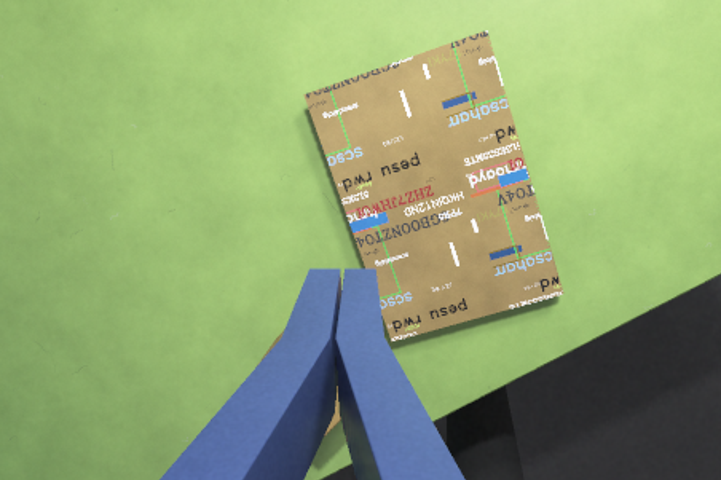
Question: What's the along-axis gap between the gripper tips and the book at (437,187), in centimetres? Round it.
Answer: The forward offset of the book at (437,187) from the gripper's fingertips along the gripper's axis is 26 cm.

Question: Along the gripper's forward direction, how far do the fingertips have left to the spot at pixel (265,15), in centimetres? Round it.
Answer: Measured along the approach axis, the fingertips are short of the spot at pixel (265,15) by 31 cm.

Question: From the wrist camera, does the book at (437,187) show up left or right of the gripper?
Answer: From the hand's current position, the book at (437,187) is to the right.

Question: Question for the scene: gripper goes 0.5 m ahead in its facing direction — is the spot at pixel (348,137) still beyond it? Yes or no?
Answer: No

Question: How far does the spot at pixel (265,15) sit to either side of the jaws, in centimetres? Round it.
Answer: Measured sideways from the fingers, the position of the spot at pixel (265,15) is 7 cm left.

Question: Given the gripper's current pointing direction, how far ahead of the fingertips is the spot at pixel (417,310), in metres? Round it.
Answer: For the fingertips to be even with the spot at pixel (417,310), the arm must advance 0.24 m.

